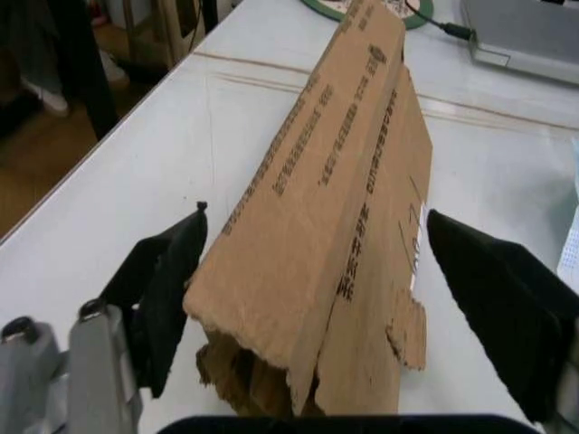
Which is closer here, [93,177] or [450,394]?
[450,394]

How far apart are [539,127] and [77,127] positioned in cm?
180.9

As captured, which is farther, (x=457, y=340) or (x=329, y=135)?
(x=457, y=340)

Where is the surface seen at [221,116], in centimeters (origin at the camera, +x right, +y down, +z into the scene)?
(-6.1, -6.9, 26.1)

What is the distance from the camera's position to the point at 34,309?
0.155 meters

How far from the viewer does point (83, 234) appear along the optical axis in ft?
0.600

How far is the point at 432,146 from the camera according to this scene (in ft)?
0.782

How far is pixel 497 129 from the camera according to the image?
0.912 ft

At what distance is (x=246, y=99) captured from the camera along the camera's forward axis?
0.277m

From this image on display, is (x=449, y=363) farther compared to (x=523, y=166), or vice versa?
(x=523, y=166)

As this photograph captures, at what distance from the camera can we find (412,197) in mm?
187

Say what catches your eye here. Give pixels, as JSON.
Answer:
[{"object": "torn brown cardboard", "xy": [344, 180]}]

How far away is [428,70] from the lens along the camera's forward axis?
1.093 ft

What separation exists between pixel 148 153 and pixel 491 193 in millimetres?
271

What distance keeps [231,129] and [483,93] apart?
0.885 ft

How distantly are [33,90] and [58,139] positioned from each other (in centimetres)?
22.6

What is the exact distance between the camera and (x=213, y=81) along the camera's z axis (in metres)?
0.290

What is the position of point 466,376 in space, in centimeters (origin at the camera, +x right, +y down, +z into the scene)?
(9.3, 6.3, 15.3)
